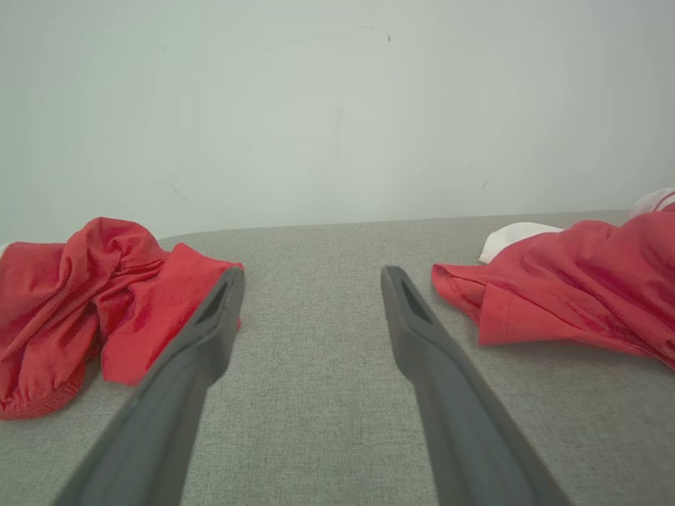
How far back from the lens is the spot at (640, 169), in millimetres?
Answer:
674 millimetres
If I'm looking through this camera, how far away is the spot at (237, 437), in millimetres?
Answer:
217 millimetres
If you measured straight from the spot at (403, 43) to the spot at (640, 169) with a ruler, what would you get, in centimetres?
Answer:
50.6 centimetres
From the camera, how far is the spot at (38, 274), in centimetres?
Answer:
21.9 centimetres
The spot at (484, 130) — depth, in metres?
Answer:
0.637 metres
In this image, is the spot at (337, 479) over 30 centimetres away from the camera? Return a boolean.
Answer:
False
